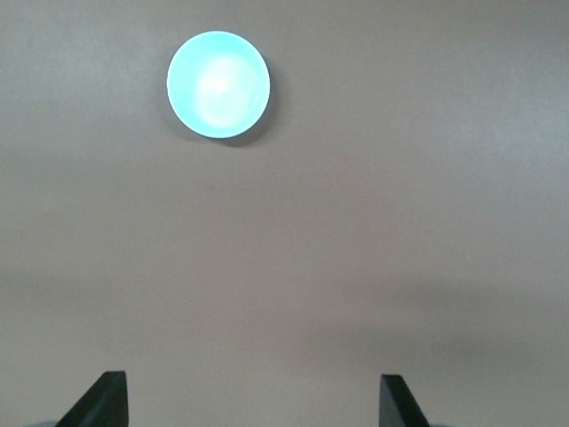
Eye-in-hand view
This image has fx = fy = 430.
depth to point [339, 234]:
57.3 cm
distance from camera to point [533, 217]:
57.0 cm
depth of point [528, 192]:
56.6 cm
point [236, 296] camera depth:
58.3 cm
